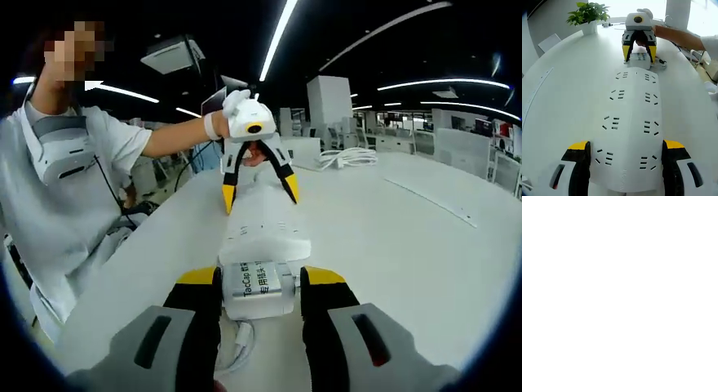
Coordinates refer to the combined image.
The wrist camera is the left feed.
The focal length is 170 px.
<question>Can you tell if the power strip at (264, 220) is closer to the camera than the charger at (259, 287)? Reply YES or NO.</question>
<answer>NO</answer>
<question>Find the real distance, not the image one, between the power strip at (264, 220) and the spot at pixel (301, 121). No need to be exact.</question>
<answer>Roughly 594 cm.</answer>
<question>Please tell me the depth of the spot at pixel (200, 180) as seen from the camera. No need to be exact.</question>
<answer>Looks like 59 cm.</answer>
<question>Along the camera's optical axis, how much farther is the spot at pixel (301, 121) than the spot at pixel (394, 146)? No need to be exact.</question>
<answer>Roughly 333 cm farther from the camera.</answer>
